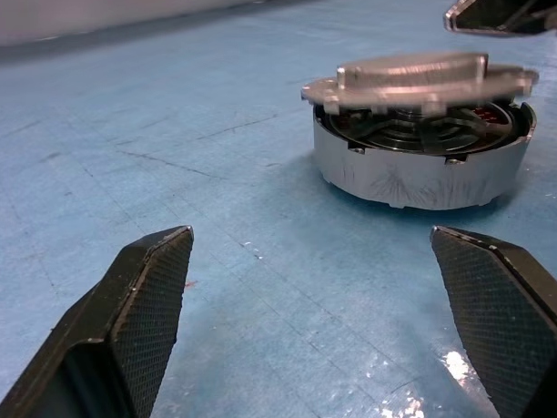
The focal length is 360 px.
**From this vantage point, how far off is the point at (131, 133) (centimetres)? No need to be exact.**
24 cm

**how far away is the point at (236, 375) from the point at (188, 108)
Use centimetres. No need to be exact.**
21 cm

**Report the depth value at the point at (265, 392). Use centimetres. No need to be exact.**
10 cm

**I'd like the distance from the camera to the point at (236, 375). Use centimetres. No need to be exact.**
10 cm

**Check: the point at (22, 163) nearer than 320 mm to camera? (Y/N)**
Y

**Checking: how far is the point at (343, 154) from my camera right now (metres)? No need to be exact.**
0.15 m

